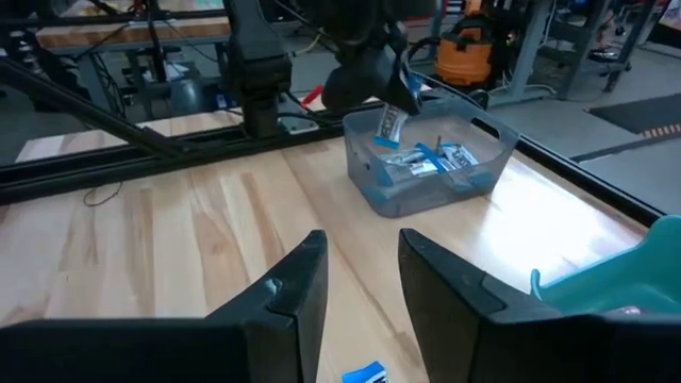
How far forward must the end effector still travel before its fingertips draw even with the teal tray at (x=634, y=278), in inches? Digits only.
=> 7.0
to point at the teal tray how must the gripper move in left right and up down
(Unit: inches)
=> right: 10.5, then down: 5.4
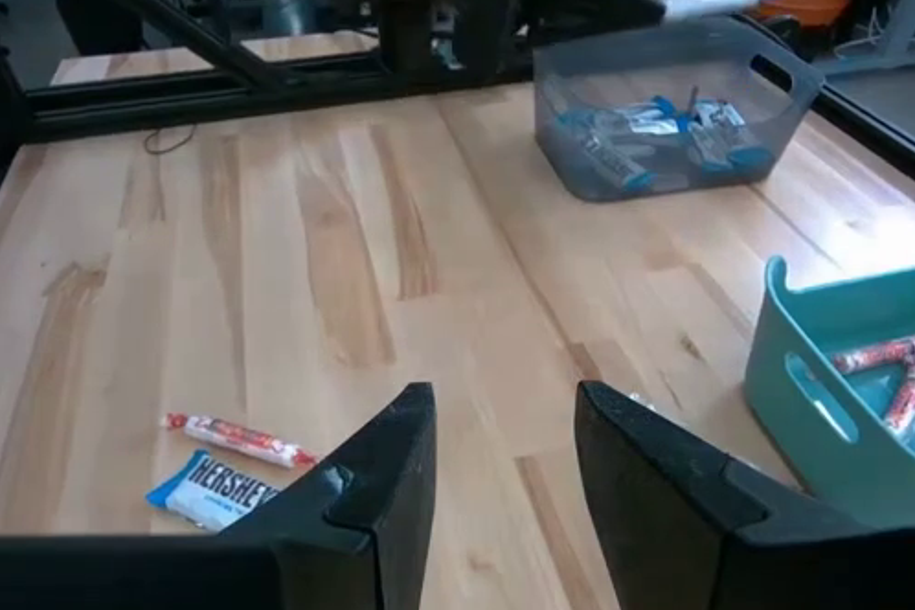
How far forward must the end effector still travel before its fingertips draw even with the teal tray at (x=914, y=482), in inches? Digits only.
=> 3.6
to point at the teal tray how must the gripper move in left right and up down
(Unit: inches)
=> right: 6.3, then down: 3.3
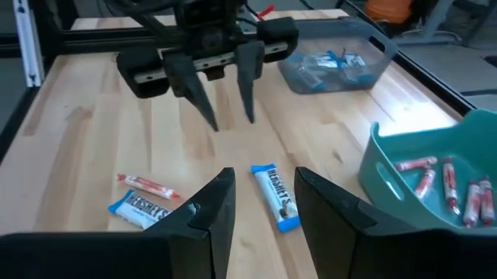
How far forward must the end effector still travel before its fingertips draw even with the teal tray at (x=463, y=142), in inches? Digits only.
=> 9.4
